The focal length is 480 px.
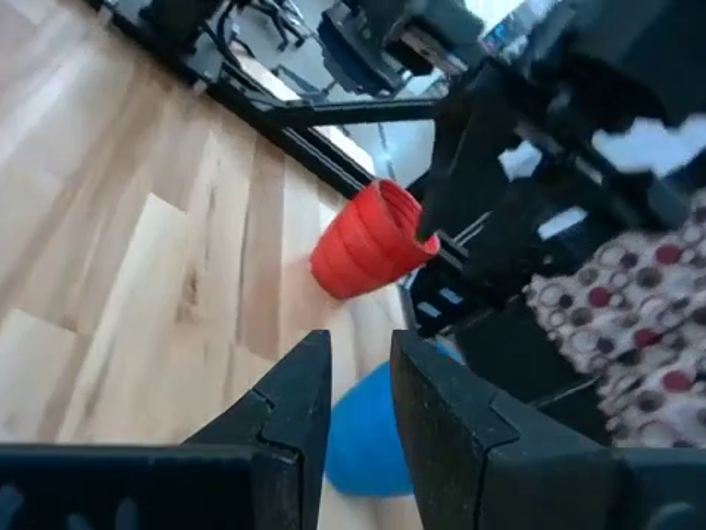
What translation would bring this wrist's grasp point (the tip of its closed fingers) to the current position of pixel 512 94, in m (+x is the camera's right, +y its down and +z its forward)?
(0.077, -0.106, 0.136)

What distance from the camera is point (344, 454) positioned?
31.5 centimetres

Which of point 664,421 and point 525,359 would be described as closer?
point 664,421

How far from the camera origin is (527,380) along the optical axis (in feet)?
7.708

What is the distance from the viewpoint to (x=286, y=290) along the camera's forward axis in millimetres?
423

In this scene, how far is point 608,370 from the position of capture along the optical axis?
2072 millimetres

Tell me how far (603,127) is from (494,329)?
2.473 metres

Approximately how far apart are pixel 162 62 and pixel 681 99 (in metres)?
0.456

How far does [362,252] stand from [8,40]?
0.321 m

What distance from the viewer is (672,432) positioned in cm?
179.8

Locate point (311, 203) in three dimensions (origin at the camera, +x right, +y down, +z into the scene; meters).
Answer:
(-0.050, -0.071, 0.554)

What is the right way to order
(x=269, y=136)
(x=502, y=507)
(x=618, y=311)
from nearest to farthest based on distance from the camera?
(x=502, y=507)
(x=269, y=136)
(x=618, y=311)

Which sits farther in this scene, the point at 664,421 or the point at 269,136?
the point at 664,421

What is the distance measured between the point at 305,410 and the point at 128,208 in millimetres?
318

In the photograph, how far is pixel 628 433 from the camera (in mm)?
1912

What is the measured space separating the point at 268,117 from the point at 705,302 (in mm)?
2000

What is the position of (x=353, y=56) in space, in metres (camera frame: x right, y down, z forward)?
(0.000, -1.177, 2.702)

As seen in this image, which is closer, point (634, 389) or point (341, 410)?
point (341, 410)

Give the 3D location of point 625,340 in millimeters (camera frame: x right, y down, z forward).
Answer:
(1143, 319, 2065)

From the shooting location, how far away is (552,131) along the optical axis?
0.251 meters

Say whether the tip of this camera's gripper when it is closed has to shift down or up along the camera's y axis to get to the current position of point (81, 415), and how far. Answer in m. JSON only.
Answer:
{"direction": "down", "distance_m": 0.057}

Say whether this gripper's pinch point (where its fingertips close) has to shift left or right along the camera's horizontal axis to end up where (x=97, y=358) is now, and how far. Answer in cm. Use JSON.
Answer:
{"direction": "left", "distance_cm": 14.5}

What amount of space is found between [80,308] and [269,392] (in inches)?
9.46

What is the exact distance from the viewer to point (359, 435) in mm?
307

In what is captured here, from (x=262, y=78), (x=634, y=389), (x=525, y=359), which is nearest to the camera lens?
(x=262, y=78)

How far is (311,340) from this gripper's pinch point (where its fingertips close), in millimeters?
17

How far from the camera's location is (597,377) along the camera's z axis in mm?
2090
